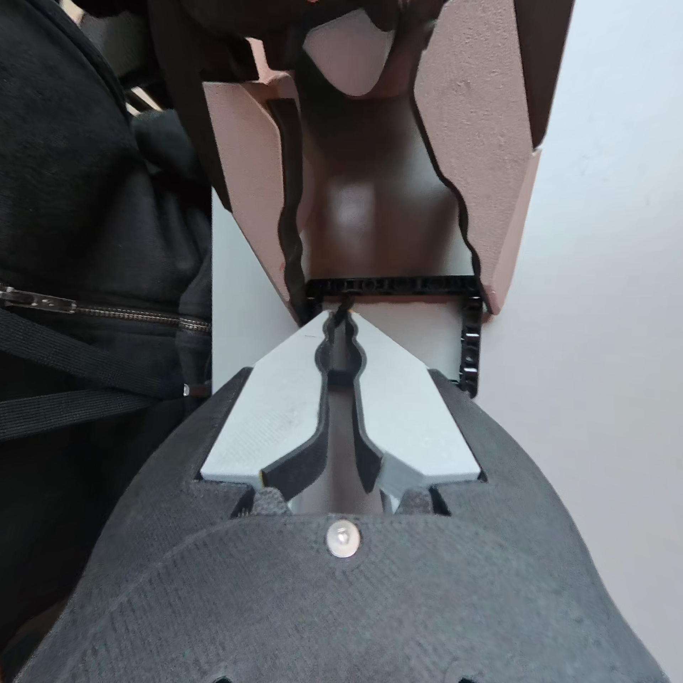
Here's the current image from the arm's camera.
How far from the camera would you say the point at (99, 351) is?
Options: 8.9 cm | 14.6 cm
14.6 cm

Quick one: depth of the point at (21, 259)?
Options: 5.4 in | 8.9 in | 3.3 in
5.4 in

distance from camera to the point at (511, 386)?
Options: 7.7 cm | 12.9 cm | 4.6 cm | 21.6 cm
12.9 cm

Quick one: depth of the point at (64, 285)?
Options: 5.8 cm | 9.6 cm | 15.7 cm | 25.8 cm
15.7 cm

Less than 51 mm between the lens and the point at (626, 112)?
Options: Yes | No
No

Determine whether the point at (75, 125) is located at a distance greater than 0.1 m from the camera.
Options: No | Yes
Yes

